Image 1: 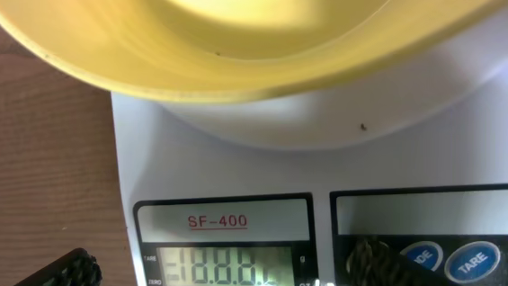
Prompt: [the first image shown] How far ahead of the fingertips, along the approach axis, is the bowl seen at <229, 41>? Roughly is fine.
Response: About 2 centimetres.

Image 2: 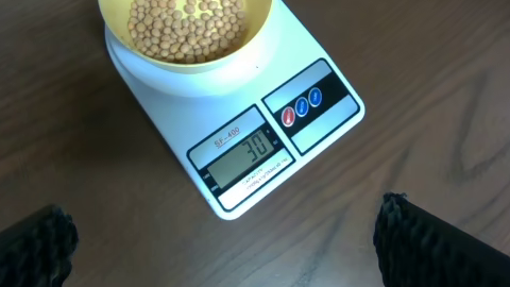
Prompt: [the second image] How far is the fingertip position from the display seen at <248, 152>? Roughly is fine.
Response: About 17 centimetres.

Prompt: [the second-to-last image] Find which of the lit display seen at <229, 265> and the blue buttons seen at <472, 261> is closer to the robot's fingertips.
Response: The lit display.

